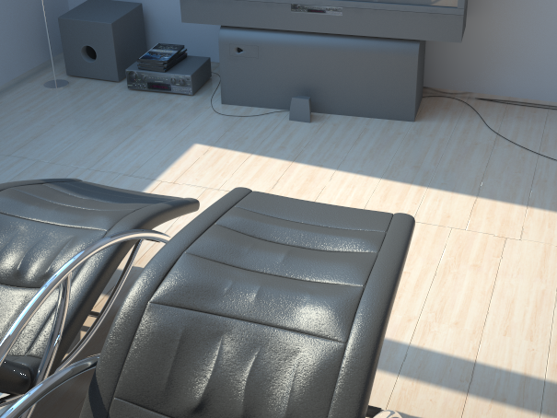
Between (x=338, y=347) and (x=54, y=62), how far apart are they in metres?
4.39

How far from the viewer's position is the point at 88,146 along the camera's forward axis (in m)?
4.62

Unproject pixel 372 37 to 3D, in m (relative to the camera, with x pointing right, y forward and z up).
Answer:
(0.55, 4.69, 1.00)

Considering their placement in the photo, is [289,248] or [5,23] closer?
[289,248]

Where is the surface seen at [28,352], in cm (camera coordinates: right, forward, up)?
(-74, 249, -42)

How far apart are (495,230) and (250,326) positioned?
1.91 meters

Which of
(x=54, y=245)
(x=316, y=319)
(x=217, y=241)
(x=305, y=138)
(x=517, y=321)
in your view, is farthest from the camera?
(x=305, y=138)

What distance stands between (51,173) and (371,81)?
1867 millimetres

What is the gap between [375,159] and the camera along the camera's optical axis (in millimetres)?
4387

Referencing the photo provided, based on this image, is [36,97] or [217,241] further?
[36,97]

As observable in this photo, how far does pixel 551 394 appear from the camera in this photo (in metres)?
2.80

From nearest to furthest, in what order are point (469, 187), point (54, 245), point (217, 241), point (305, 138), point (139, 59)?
1. point (217, 241)
2. point (54, 245)
3. point (469, 187)
4. point (305, 138)
5. point (139, 59)

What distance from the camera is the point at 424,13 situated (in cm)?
450

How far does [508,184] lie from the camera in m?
4.11

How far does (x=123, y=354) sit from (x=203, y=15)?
10.3 feet

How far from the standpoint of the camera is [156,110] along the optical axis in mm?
5038

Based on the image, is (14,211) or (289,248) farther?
(14,211)

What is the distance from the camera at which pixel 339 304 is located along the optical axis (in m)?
2.13

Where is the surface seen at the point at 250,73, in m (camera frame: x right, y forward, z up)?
(-0.17, 4.95, 0.83)

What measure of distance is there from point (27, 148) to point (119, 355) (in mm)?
2748

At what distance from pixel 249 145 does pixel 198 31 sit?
1.38 meters

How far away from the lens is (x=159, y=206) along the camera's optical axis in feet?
9.94

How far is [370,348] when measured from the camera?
2.02 meters
